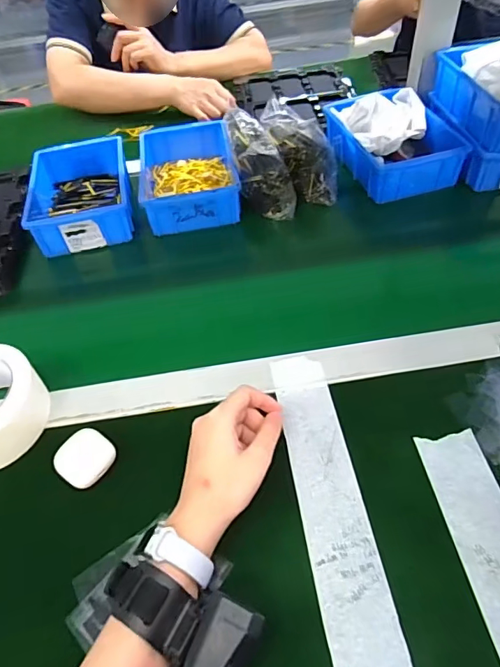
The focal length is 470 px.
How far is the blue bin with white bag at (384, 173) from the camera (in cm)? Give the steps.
Edge pixels: (332, 147), (471, 147)
Physical size ≈ 20.7 cm
Apparent size = 471 − 332 = 139 px
Depth = focal length × physical size ÷ apparent size = 470 × 20.7 ÷ 139 = 70.0 cm
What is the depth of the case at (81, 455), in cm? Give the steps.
Edge pixels: (62, 479), (105, 436)
Physical size ≈ 5.5 cm
Apparent size = √((105 − 62)² + (479 − 436)²) = 61 px
Depth = focal length × physical size ÷ apparent size = 470 × 5.5 ÷ 61 = 42.4 cm
